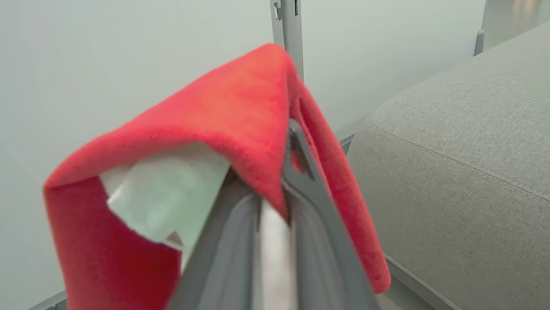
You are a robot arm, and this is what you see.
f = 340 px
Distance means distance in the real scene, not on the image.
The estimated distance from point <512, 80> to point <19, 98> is 74.7 cm.
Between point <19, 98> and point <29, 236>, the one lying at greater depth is point <29, 236>.
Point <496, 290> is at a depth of 43.0 cm.
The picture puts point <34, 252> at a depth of 55.2 cm.
